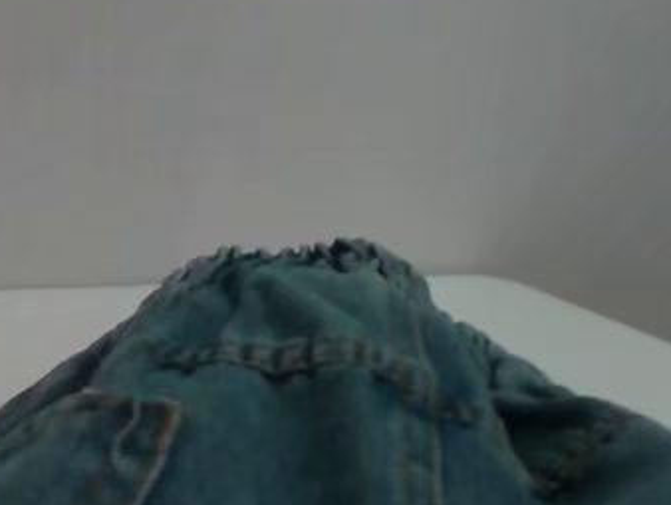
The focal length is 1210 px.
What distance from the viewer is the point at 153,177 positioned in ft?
1.787

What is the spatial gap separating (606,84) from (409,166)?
16.9 cm

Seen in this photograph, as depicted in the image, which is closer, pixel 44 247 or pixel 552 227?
pixel 44 247

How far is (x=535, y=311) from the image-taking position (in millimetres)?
669

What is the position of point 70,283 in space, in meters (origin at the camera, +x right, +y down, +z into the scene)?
(-0.117, 0.014, 0.534)

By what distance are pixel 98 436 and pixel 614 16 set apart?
0.570 metres

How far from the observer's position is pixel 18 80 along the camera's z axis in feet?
1.570

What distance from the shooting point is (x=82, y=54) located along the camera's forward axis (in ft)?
1.622

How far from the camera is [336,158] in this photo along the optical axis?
0.621 m

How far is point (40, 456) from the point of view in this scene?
0.236 metres

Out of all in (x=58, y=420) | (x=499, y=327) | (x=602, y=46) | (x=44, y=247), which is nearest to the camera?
(x=58, y=420)

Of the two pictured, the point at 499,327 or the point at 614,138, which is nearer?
the point at 499,327

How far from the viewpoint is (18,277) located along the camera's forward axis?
51.3 cm

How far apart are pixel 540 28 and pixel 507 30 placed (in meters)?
0.030

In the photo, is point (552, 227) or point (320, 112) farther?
point (552, 227)

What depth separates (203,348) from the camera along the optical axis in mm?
284

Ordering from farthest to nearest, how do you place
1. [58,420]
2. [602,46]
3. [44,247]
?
[602,46] → [44,247] → [58,420]

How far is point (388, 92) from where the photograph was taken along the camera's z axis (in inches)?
24.77

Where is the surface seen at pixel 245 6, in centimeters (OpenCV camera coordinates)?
(-4.1, -11.1, 54.4)

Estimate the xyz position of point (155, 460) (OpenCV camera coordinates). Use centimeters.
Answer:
(-3.5, 4.1, 23.8)

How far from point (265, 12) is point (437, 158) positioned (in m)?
0.161

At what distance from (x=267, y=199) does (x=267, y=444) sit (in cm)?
35.4

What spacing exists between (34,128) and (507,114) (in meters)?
0.306
